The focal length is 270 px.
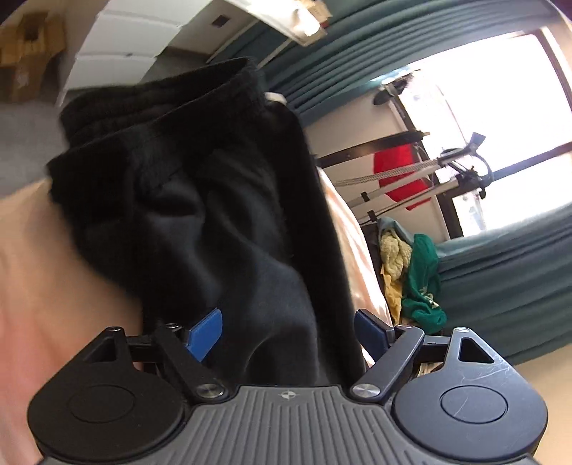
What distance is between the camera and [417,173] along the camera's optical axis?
43.69 inches

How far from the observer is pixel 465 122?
133.8cm

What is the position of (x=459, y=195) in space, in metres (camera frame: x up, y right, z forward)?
(0.370, 1.144, 1.508)

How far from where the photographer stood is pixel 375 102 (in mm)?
1388

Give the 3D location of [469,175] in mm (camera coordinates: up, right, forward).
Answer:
(288, 692, 828)

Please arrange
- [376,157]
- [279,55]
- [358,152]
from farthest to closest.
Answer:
1. [279,55]
2. [376,157]
3. [358,152]

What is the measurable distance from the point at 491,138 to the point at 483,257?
801mm

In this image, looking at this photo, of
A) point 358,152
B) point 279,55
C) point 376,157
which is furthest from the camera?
point 279,55

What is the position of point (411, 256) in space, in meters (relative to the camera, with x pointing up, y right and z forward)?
(-0.032, 0.714, 1.448)

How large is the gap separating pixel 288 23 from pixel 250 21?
546 millimetres

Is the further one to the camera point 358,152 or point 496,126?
point 496,126

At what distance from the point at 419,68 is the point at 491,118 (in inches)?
23.69

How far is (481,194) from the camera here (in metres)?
0.787

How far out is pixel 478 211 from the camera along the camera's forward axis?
1.491 meters

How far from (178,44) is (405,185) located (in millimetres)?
1558

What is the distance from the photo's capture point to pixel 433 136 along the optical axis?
1.481 metres

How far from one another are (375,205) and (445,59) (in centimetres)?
113.7

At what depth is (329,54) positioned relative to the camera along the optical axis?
129.4 cm

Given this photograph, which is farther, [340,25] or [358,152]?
[340,25]

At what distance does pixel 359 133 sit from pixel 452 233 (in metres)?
0.905

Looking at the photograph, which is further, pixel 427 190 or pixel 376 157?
pixel 376 157

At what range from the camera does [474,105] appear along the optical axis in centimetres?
125.2

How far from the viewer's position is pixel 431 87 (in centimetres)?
134.8
